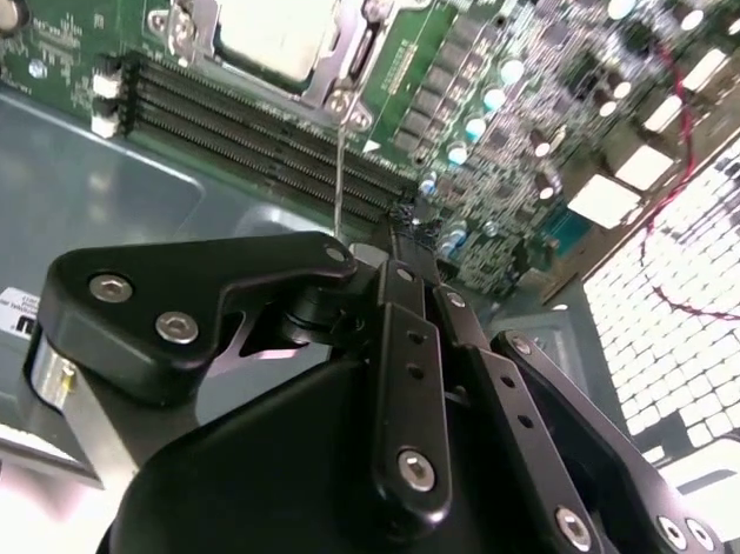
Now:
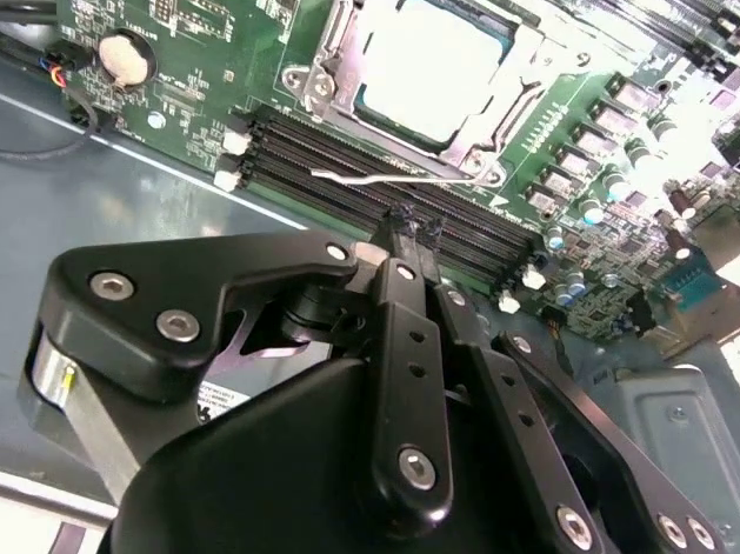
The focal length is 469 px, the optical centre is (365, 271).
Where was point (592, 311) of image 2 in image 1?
[481, 263]
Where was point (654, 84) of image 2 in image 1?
[492, 18]
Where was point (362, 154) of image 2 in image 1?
[234, 100]
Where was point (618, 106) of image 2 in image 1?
[463, 42]
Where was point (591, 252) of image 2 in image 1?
[468, 199]
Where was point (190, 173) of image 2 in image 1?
[75, 124]
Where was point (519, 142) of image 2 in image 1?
[378, 83]
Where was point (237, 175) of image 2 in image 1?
[113, 122]
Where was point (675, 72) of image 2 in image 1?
[508, 5]
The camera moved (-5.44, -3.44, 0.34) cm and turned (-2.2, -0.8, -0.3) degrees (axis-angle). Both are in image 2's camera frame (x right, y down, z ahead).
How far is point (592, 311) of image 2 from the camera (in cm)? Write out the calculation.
In image 1: (481, 263)
Lens distortion: small
With the camera's turn undone = (481, 263) rotated by (2.2, 0.8, 0.3) degrees = (488, 246)
Disparity in x = 488 − 592 = -104 px
Pixels from centre = 488 − 365 = 123 px
Depth = (focal length × move right − pixels from centre × move ahead) ÷ disparity = (469 × (-5.44) − 123 × 0.34) ÷ (-104) = (-2551.36 − 41.82) ÷ (-104) = -2593.18 ÷ (-104) = 24.9 cm
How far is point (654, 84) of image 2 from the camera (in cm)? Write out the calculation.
In image 1: (492, 18)
Lens distortion: small
With the camera's turn undone = (492, 18) rotated by (2.2, 0.8, 0.3) degrees = (503, -6)
Disparity in x = 503 − 654 = -151 px
Pixels from centre = 503 − 365 = 138 px
Depth = (focal length × move right − pixels from centre × move ahead) ÷ disparity = (469 × (-5.44) − 138 × 0.34) ÷ (-151) = (-2551.36 − 46.92) ÷ (-151) = -2598.28 ÷ (-151) = 17.2 cm
